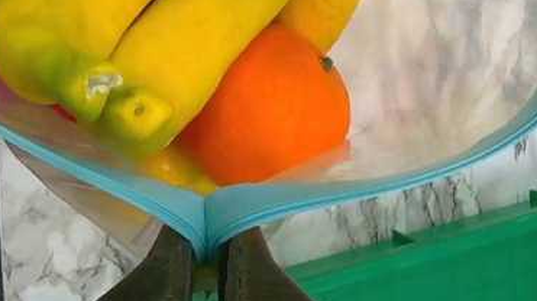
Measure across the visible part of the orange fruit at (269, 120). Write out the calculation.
Physical size ≈ 6.6 cm
Edges: (213, 180), (328, 59)
Apparent size = sqrt((328 - 213)^2 + (180 - 59)^2) = 167 px
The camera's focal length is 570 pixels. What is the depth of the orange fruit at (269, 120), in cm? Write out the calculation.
Distance = focal length * physical size / apparent size = 570 * 6.6 / 167 = 22.5 cm
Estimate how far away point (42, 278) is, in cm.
34.2
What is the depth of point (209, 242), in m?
0.117
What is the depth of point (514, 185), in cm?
44.4
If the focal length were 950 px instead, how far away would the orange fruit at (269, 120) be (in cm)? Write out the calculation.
Distance = focal length * physical size / apparent size = 950 * 6.6 / 167 = 37.5 cm
